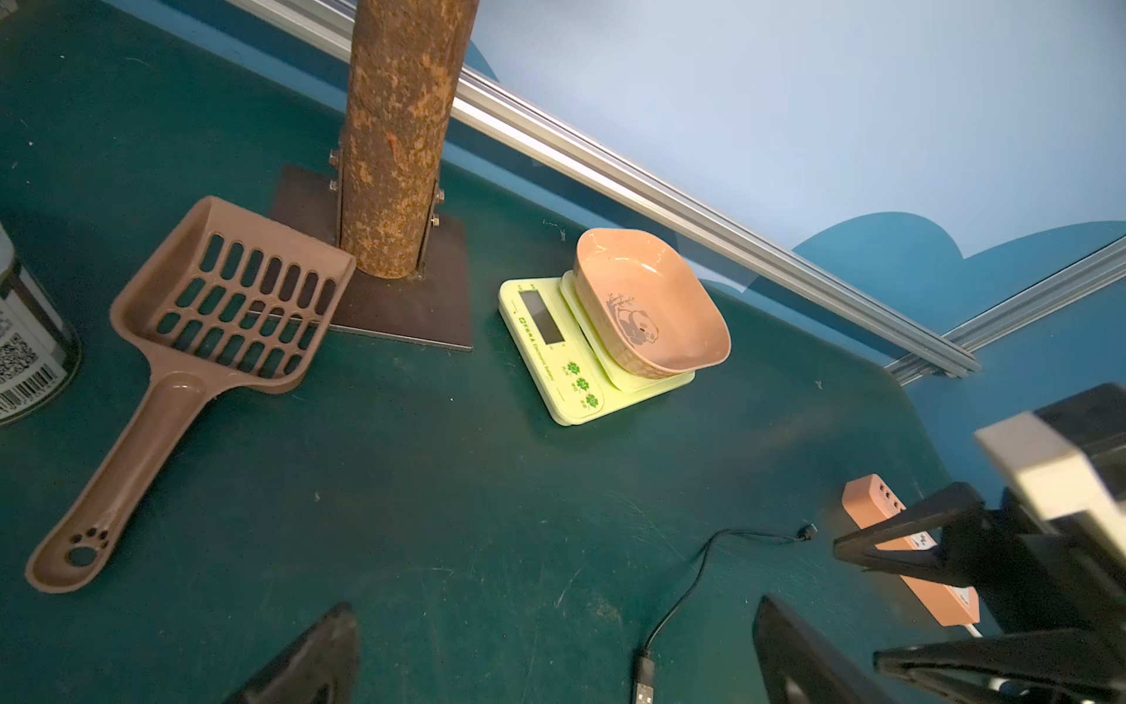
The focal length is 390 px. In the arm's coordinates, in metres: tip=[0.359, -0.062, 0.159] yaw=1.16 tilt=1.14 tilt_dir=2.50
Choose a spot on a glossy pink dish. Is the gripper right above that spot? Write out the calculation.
Glossy pink dish: pixel (652, 306)
Spot straight below the gripper: (426, 641)
Gap right in the picture ≈ 0.149 m
Gap up in the picture ≈ 0.248 m
Picture right, in the arm's axes = (cos(yaw), sin(yaw)) = (cos(1.16), sin(1.16)) = (0.399, 0.917)
Picture up, in the arm's axes = (-sin(yaw), cos(yaw)) = (-0.917, 0.399)
Move = gap right · picture right + gap up · picture up = 0.149 · (0.399, 0.917) + 0.248 · (-0.917, 0.399) = (-0.168, 0.236) m
Goal = tip + move = (0.359, -0.062) + (-0.168, 0.236) = (0.191, 0.174) m
Length of the move = √((-0.168)² + 0.236²) = 0.290 m
Lined up (within 0.02 m)? 0.290 ≥ 0.02, so no
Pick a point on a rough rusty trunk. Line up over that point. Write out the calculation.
Rough rusty trunk: pixel (400, 133)
Spot straight below the gripper: (426, 641)
Gap right in the picture ≈ -0.078 m
Gap up in the picture ≈ 0.212 m
Picture right, in the arm's axes = (cos(yaw), sin(yaw)) = (cos(1.16), sin(1.16)) = (0.399, 0.917)
Picture up, in the arm's axes = (-sin(yaw), cos(yaw)) = (-0.917, 0.399)
Move = gap right · picture right + gap up · picture up = -0.078 · (0.399, 0.917) + 0.212 · (-0.917, 0.399) = (-0.226, 0.013) m
Goal = tip + move = (0.359, -0.062) + (-0.226, 0.013) = (0.133, -0.049) m
Length of the move = √((-0.226)² + 0.013²) = 0.226 m
Lined up before the move (within 0.02 m)? 0.226 ≥ 0.02, so no
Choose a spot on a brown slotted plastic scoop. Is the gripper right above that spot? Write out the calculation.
Brown slotted plastic scoop: pixel (153, 426)
Spot straight below the gripper: (426, 641)
Gap right in the picture ≈ -0.143 m
Gap up in the picture ≈ 0.074 m
Picture right, in the arm's axes = (cos(yaw), sin(yaw)) = (cos(1.16), sin(1.16)) = (0.399, 0.917)
Picture up, in the arm's axes = (-sin(yaw), cos(yaw)) = (-0.917, 0.399)
Move = gap right · picture right + gap up · picture up = -0.143 · (0.399, 0.917) + 0.074 · (-0.917, 0.399) = (-0.125, -0.102) m
Goal = tip + move = (0.359, -0.062) + (-0.125, -0.102) = (0.234, -0.164) m
Length of the move = √((-0.125)² + (-0.102)²) = 0.161 m
Lined up (within 0.02 m)? 0.161 ≥ 0.02, so no
